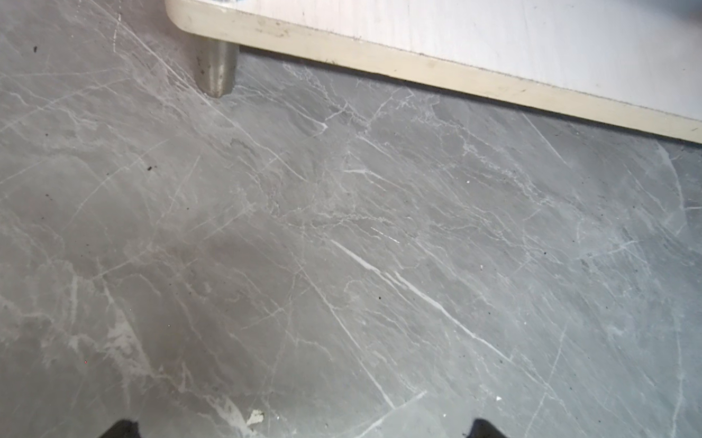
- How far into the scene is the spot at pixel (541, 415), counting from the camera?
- 21.6 centimeters
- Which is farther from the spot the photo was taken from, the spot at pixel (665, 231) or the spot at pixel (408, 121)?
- the spot at pixel (665, 231)
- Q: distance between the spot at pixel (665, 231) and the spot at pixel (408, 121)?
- 22.0 centimeters
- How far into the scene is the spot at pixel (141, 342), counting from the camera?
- 14.8 centimeters
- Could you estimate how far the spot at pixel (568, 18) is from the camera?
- 21.6 centimeters
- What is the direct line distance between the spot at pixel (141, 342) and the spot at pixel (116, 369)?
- 1.4 centimeters
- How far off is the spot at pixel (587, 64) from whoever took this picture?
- 21.0 centimeters
